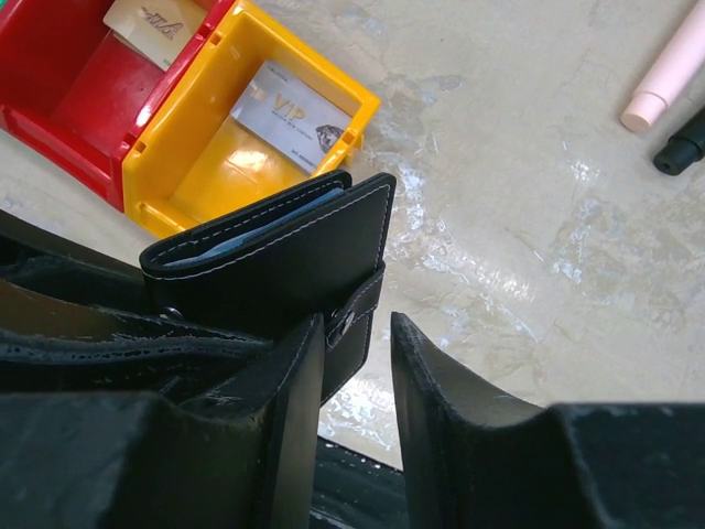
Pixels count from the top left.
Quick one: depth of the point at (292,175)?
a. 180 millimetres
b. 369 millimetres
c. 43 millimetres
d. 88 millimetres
b. 369 millimetres

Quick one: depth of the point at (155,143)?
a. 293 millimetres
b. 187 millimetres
a. 293 millimetres

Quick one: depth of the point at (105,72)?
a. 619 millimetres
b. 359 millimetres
b. 359 millimetres

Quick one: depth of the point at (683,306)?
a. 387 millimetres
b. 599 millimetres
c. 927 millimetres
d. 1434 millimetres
a. 387 millimetres

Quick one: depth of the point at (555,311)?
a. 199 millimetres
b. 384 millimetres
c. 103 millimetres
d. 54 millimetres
b. 384 millimetres

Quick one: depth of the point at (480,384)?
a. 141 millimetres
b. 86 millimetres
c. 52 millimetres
b. 86 millimetres

